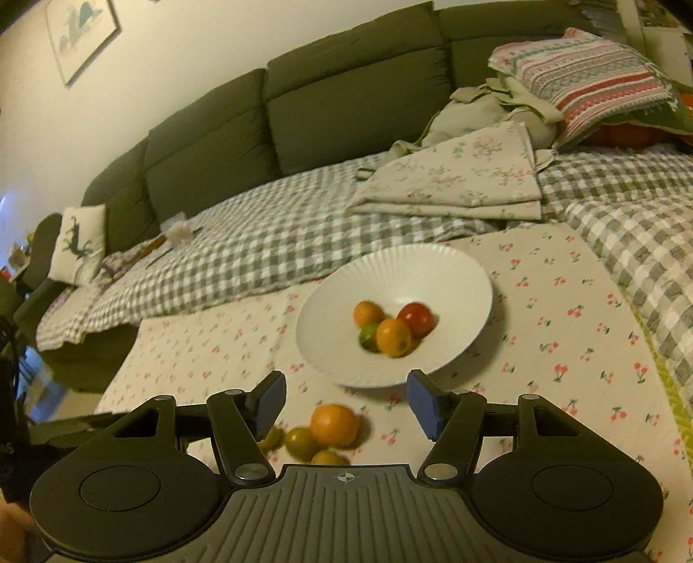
depth reading for the point at (612,367): 20.0 centimeters
the point at (617,370)-the point at (474,434) closer to camera: the point at (474,434)
the point at (348,369) depth from viewpoint: 30.3 centimeters
the point at (301,93) vs the point at (124,404) farther: the point at (301,93)
true distance the point at (612,367) to the point at (348,369): 24.5 centimeters
point-to-point distance the point at (617,370)–the point at (474,434): 23.3 centimeters
